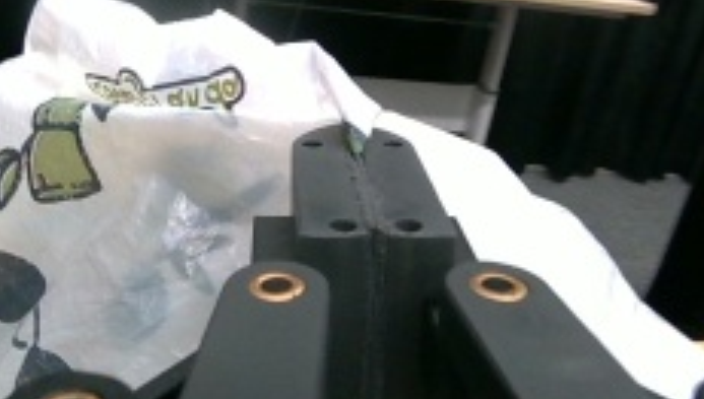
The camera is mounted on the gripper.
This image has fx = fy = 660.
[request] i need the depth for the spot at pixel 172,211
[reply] 12.7 centimeters
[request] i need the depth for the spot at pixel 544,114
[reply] 230.0 centimeters
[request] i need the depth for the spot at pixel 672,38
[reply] 229.1 centimeters
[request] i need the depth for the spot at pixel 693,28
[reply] 229.8 centimeters
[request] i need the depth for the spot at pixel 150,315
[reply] 11.8 centimeters
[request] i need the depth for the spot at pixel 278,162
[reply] 12.9 centimeters
